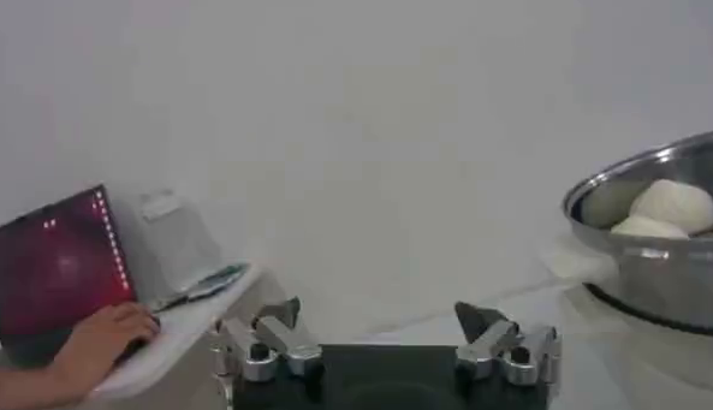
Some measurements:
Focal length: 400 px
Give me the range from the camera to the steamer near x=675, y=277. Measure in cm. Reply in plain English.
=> The steamer near x=675, y=277 lies at roughly 27.7 cm from the camera.
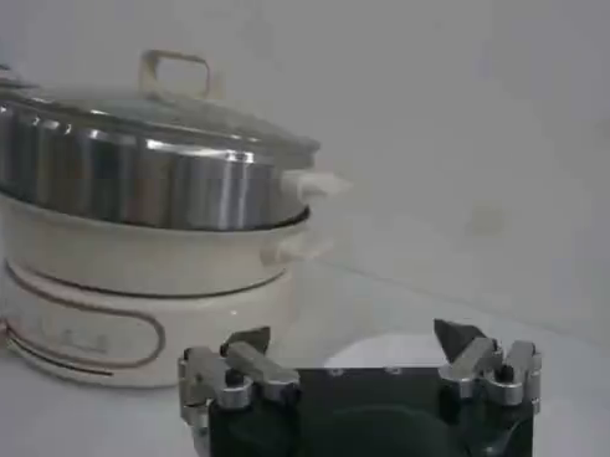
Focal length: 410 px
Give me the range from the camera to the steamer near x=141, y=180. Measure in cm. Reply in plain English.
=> The steamer near x=141, y=180 lies at roughly 29.4 cm from the camera.
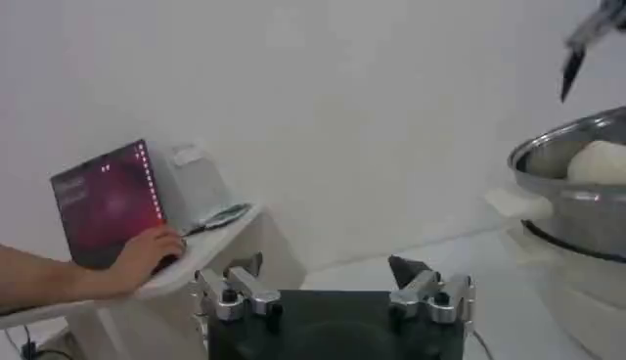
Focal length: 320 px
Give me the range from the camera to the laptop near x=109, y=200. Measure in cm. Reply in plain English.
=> The laptop near x=109, y=200 lies at roughly 86.0 cm from the camera.
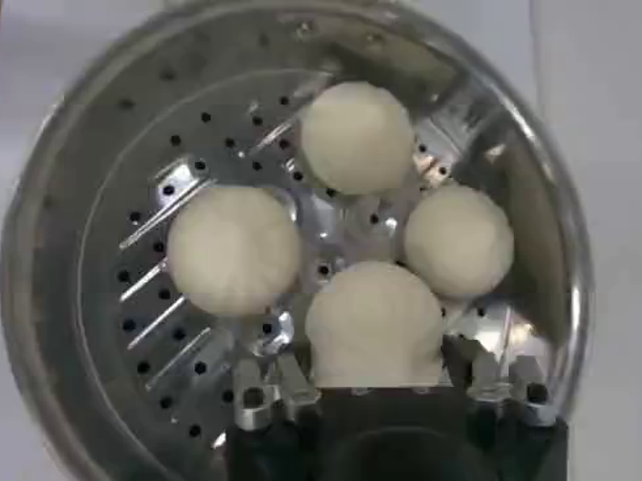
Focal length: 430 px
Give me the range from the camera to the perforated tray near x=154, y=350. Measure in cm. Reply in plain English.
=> The perforated tray near x=154, y=350 lies at roughly 25.5 cm from the camera.
